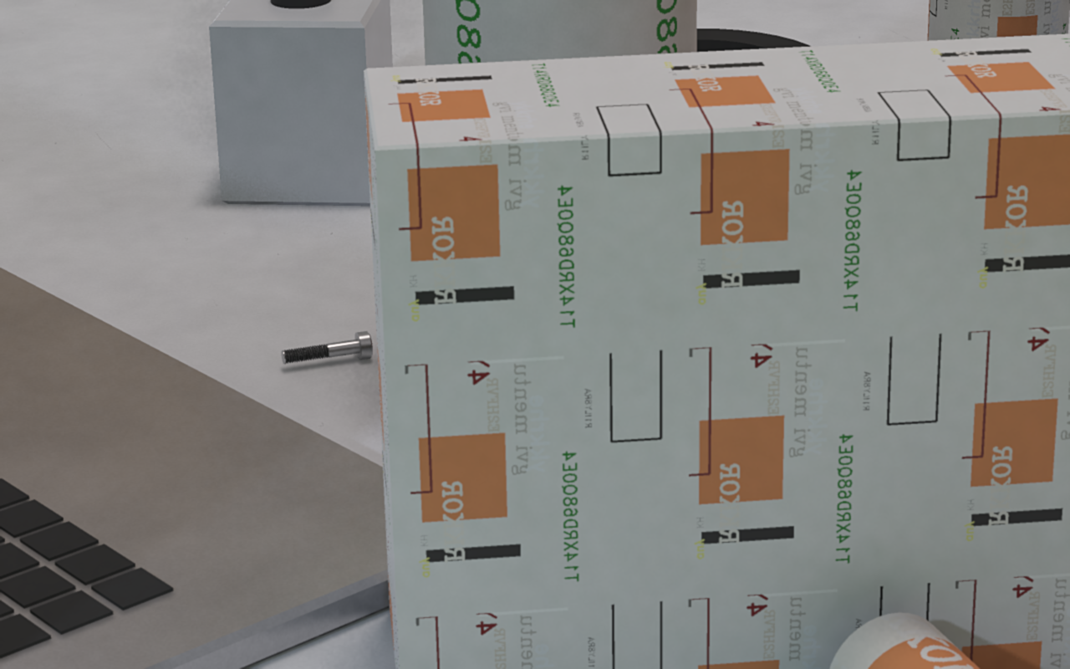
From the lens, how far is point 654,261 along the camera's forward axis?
1.941ft

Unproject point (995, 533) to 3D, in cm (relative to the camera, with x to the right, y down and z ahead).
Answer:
(11.5, 5.0, 62.9)

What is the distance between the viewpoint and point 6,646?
654 mm

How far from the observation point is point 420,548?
615 millimetres

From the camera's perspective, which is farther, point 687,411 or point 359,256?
point 359,256

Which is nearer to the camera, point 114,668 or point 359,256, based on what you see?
point 114,668

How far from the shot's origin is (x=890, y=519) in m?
0.62

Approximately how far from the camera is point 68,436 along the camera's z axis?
774 mm

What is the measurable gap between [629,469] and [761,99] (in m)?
0.10

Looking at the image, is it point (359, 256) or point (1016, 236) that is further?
point (359, 256)

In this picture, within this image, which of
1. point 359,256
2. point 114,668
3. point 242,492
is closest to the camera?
point 114,668

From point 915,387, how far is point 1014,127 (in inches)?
2.69

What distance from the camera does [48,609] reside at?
672 millimetres

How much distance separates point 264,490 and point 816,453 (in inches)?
7.56

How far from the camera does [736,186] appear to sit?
0.59 metres

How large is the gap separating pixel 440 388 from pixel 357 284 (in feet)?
1.06

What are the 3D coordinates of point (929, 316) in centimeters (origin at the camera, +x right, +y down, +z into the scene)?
(9.5, -0.4, 60.5)

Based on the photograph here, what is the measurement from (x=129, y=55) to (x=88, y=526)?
20.36 inches

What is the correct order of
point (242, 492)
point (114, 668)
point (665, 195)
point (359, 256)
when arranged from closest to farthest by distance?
point (665, 195) < point (114, 668) < point (242, 492) < point (359, 256)

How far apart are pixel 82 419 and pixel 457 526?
0.697 ft

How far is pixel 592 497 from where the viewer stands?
0.61 m

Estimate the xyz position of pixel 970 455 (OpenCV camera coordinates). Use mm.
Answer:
(107, 30, 620)

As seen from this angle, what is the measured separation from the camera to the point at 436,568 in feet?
2.02
